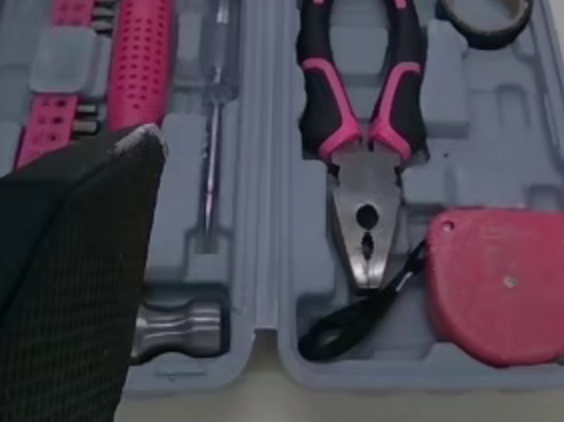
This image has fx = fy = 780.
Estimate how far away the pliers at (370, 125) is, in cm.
30.7
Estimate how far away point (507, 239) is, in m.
0.282
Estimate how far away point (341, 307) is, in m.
0.271
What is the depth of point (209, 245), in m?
0.273
